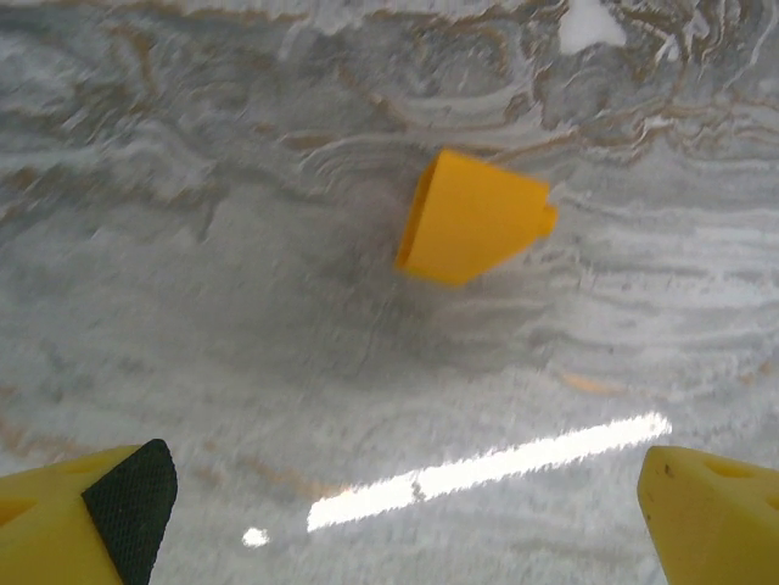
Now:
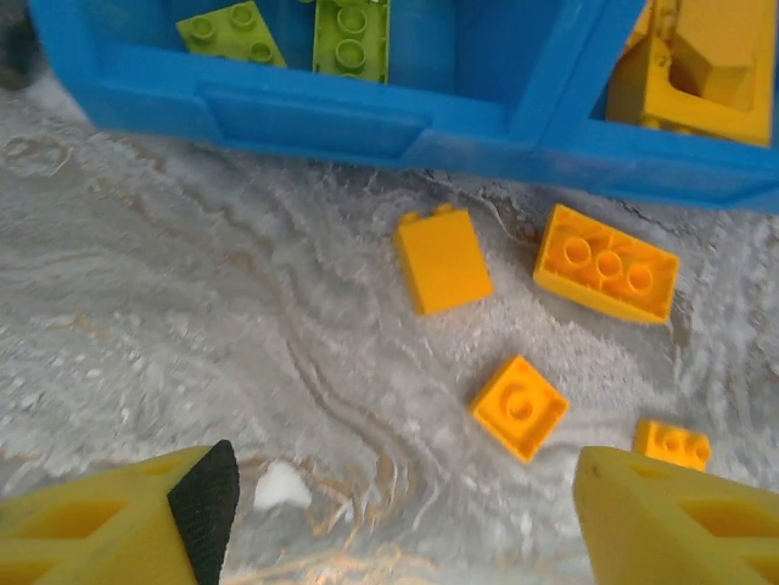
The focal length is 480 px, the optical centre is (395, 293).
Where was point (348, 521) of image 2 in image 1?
[673, 60]
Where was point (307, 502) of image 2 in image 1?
[621, 42]
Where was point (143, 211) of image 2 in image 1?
out of view
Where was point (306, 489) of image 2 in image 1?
[617, 26]
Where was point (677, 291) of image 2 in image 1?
out of view
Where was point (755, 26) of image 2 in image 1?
out of view
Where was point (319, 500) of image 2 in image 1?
[635, 37]
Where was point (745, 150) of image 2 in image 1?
out of view
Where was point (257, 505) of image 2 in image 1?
[564, 50]
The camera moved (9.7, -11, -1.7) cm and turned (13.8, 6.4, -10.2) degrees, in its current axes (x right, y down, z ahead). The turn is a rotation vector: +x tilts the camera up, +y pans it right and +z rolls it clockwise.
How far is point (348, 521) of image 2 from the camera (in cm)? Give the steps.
Match in image 1: (673, 60)
Lens distortion: small
With the camera's turn undone = (673, 60) rotated by (-13.8, -6.4, 10.2) degrees = (612, 239)
Parallax in y = 239 - 521 = -282 px
Pixels from centre = 239 - 293 = -54 px
Depth = (focal length × move down - pixels from centre × move ahead) / parallax = (480 × (-11) - (-54) × (-1.7)) / (-282) = (-5280 - 91.8) / (-282) = -5371.8 / (-282) = 19.0 cm
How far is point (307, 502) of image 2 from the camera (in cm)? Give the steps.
Match in image 1: (621, 42)
Lens distortion: small
With the camera's turn undone = (621, 42) rotated by (-13.8, -6.4, 10.2) degrees = (570, 215)
Parallax in y = 215 - 502 = -287 px
Pixels from centre = 215 - 293 = -78 px
Depth = (focal length × move down - pixels from centre × move ahead) / parallax = (480 × (-11) - (-78) × (-1.7)) / (-287) = (-5280 - 132.6) / (-287) = -5412.6 / (-287) = 18.9 cm
